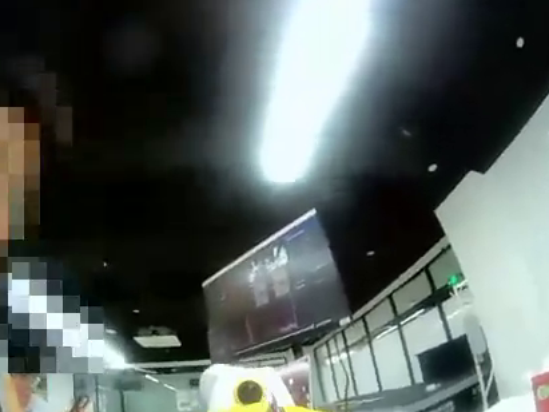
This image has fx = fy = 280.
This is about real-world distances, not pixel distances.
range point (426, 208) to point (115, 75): 3.13 meters
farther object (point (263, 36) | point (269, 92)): Point (269, 92)
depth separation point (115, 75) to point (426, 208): 1.38 meters
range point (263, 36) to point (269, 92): 0.41 meters
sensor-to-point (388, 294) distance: 4.45 meters
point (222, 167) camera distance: 2.19 meters
